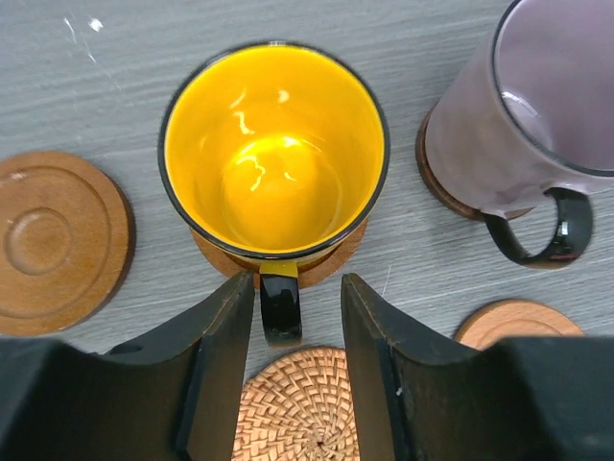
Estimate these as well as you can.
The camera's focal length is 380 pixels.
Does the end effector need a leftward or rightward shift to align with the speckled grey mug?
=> right
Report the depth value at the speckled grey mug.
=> 14.5 cm
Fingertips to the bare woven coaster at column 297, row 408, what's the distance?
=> 10.1 cm
